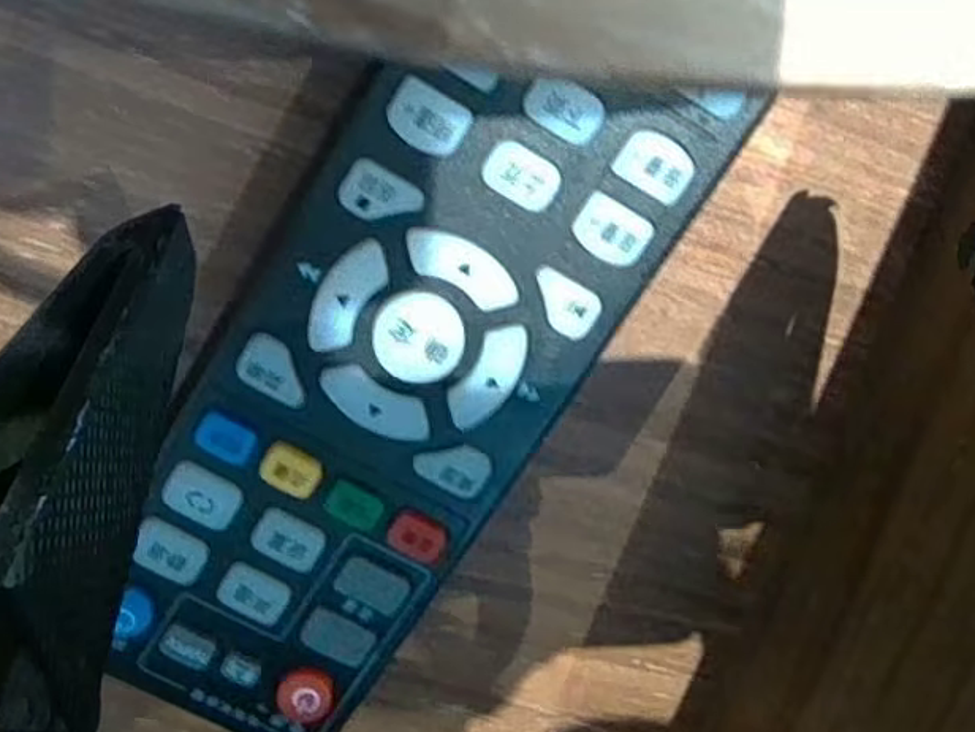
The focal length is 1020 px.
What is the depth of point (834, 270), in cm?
15.9
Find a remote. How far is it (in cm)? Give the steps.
Position in the image: (505, 194)
Edge pixels: (261, 264), (535, 449)
Size in the image = √((535 − 261)² + (449 − 264)²) = 331 px
Physical size ≈ 4.6 cm
Depth = focal length × physical size / size in the image = 1020 × 4.6 / 331 = 14.2 cm
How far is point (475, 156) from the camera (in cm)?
13.3
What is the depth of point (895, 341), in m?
0.16
